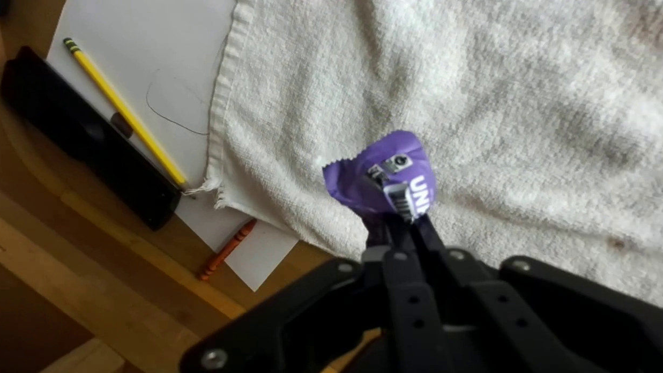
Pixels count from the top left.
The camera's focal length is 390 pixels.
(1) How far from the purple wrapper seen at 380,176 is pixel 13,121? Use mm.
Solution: roughly 394 millimetres
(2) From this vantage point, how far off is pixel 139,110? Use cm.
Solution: roughly 33.8 centimetres
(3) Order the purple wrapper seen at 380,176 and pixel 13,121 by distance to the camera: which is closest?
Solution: the purple wrapper seen at 380,176
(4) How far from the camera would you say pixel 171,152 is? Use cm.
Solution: roughly 33.8 centimetres
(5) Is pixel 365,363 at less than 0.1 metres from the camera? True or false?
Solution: true
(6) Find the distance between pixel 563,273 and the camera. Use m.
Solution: roughly 0.115 metres
